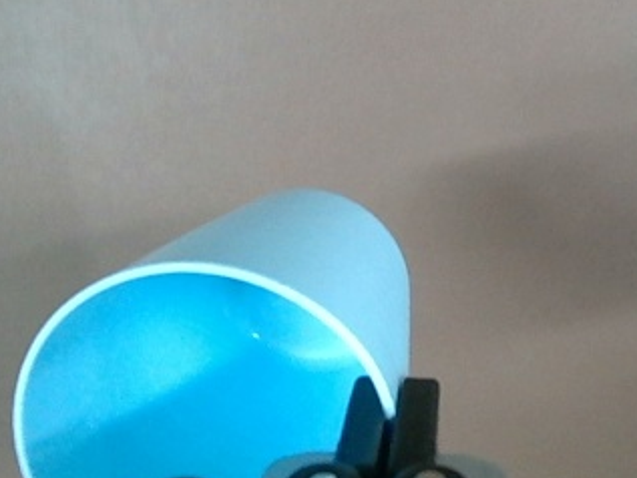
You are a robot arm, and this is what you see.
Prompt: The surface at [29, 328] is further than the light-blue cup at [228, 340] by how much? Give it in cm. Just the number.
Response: 17.8

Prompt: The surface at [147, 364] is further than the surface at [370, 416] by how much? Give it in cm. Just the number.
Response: 4.8

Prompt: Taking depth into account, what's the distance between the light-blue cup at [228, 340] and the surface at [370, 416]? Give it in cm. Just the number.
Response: 8.2

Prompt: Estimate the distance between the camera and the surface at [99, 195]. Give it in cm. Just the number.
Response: 37.8

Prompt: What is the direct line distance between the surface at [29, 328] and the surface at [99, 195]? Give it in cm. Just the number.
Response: 7.4

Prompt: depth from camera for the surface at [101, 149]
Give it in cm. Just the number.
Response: 37.3

